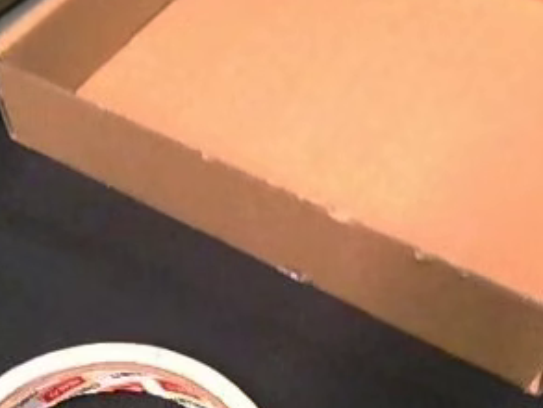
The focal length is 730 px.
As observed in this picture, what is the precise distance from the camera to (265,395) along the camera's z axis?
0.666 ft

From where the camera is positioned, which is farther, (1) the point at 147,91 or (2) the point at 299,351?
(1) the point at 147,91

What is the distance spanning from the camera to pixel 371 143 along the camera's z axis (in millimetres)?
271

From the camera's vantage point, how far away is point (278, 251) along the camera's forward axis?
0.738ft

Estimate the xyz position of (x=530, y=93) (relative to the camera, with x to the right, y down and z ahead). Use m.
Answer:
(0.103, -0.044, 0.294)

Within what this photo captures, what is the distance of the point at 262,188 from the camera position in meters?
0.209

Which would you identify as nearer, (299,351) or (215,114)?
(299,351)

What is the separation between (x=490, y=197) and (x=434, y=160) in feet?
0.080

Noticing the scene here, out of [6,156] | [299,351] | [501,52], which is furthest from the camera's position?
[501,52]

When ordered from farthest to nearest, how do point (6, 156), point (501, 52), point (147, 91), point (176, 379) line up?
point (501, 52)
point (147, 91)
point (6, 156)
point (176, 379)

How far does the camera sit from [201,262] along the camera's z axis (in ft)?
0.763

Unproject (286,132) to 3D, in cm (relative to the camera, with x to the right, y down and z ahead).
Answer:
(0.5, -2.6, 27.3)

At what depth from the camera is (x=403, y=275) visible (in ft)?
0.664

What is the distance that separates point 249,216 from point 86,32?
0.352 ft

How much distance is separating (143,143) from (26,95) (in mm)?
47

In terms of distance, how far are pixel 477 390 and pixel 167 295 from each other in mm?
96

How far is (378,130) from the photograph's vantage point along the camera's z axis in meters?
0.276

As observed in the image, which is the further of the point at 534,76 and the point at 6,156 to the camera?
the point at 534,76

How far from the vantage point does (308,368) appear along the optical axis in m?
0.210

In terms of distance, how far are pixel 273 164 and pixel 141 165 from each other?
0.051m

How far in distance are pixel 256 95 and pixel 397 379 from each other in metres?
0.127

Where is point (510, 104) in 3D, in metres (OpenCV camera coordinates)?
(0.093, -0.038, 0.289)

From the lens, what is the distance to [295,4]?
0.326 m
